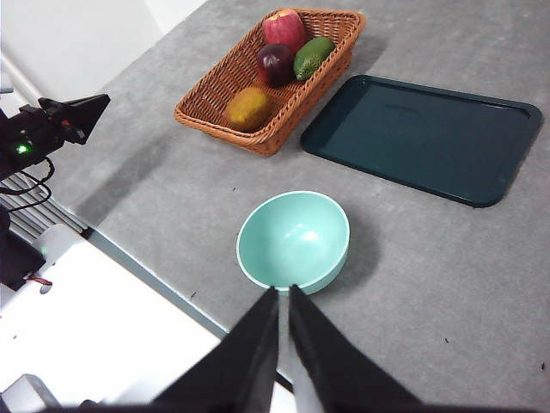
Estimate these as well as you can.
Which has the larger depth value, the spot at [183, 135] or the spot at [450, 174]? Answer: The spot at [183, 135]
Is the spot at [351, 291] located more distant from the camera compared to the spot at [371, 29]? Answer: No
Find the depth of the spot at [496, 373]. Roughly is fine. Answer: ~13 in
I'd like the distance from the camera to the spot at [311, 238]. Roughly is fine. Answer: ~18 in
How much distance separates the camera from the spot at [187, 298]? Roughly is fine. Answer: ~18 in
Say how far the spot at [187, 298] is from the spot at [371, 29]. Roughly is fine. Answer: ~21 in
